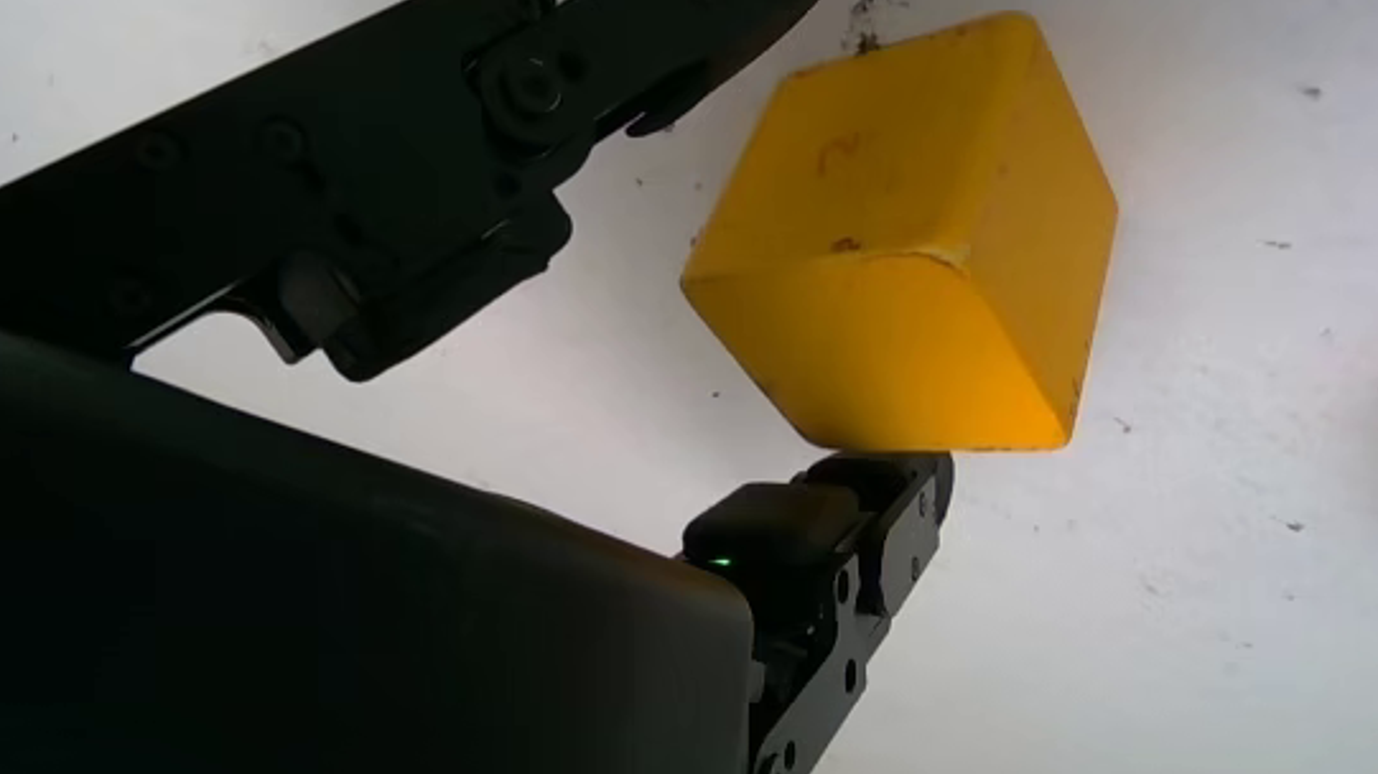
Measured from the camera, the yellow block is 128 mm away.
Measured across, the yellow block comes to 69 mm.
